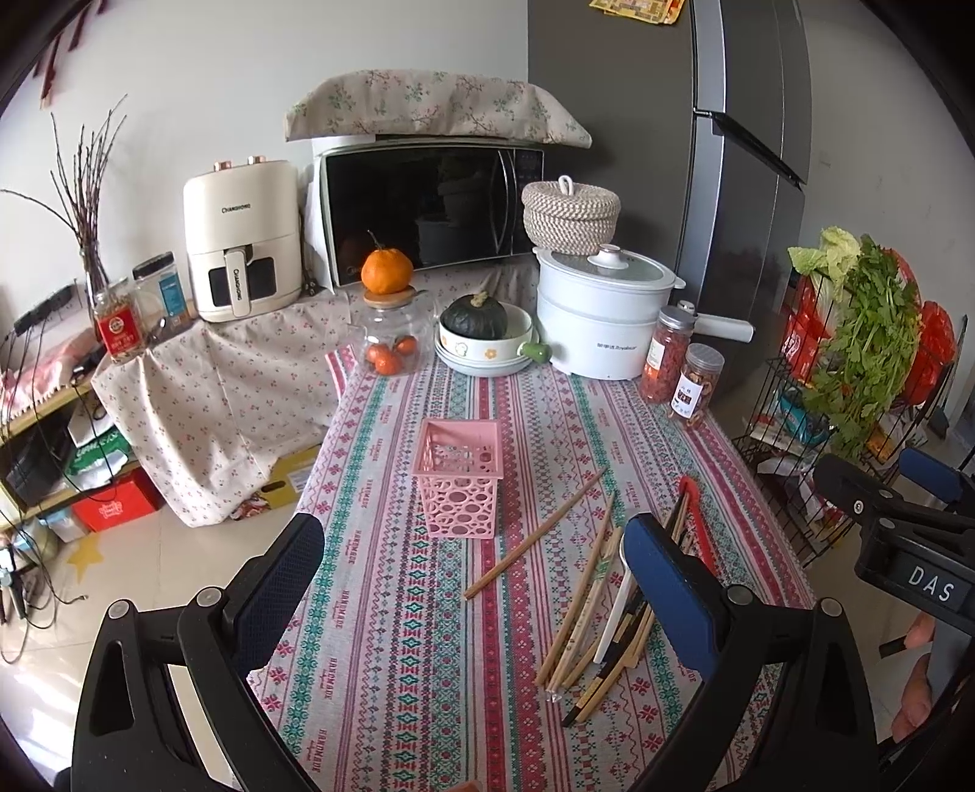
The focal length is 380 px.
Would a 20cm slot accommodate the pink basket widthwise? Write 1 for yes and 0 for no.
1
Give me a length estimate for the pink basket. Answer in a sentence.
It comes to about 11.9cm.
how far is the microwave at <442, 201> from the wooden chopstick at <543, 529> in real life
Tell me briefly.
Just about 59.4cm.
